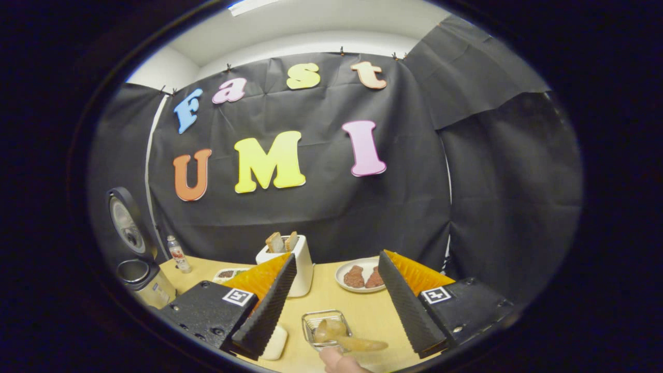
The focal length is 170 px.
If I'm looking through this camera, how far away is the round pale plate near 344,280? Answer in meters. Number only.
0.455
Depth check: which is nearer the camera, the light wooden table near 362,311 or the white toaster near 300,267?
light wooden table
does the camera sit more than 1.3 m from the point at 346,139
No
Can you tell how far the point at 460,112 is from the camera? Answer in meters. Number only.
0.558
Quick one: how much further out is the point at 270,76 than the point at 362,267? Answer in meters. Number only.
0.235
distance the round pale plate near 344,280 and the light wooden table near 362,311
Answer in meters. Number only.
0.159
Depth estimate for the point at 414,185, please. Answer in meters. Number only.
0.764
